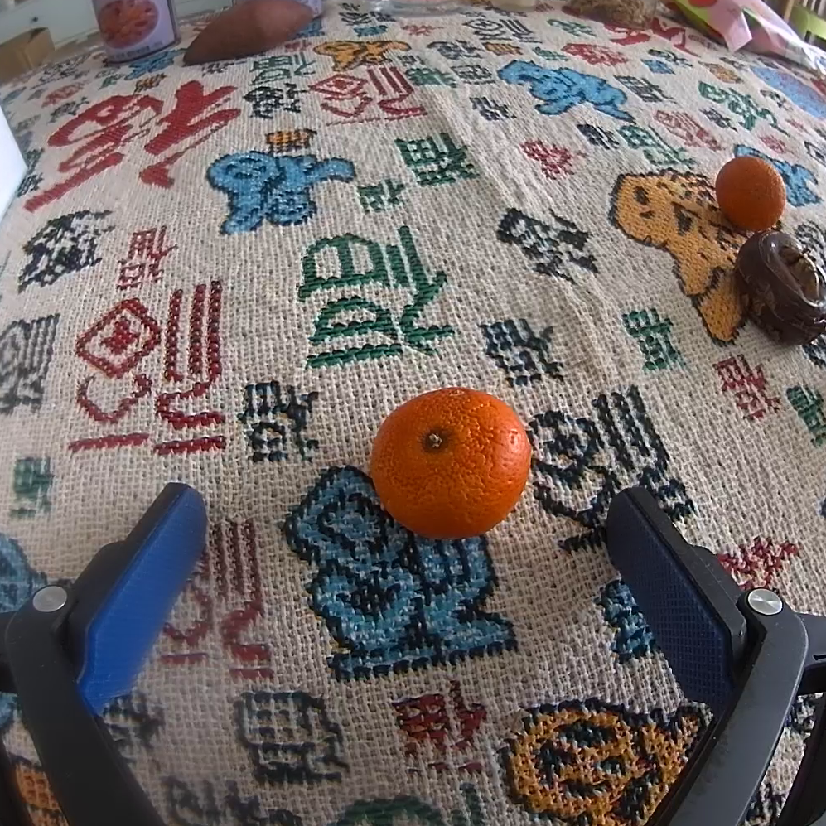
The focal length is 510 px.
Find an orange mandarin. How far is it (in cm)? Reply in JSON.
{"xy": [451, 463], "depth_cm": 9.6}
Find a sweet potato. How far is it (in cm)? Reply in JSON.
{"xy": [252, 31], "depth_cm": 26.8}
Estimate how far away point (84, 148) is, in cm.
22.2
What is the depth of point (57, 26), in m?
1.770
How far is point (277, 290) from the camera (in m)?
0.155
